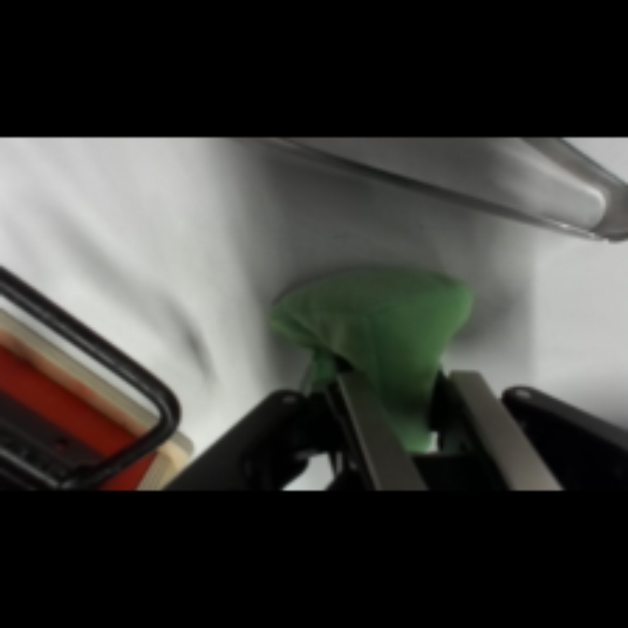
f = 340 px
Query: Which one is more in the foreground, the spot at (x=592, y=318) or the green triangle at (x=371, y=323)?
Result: the green triangle at (x=371, y=323)
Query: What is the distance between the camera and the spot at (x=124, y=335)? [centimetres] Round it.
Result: 17 cm
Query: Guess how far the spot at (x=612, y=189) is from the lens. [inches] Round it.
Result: 6 in
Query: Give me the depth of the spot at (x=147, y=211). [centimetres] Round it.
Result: 15 cm
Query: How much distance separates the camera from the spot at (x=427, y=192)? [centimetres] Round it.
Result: 14 cm
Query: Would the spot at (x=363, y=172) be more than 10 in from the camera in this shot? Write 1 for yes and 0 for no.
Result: 0
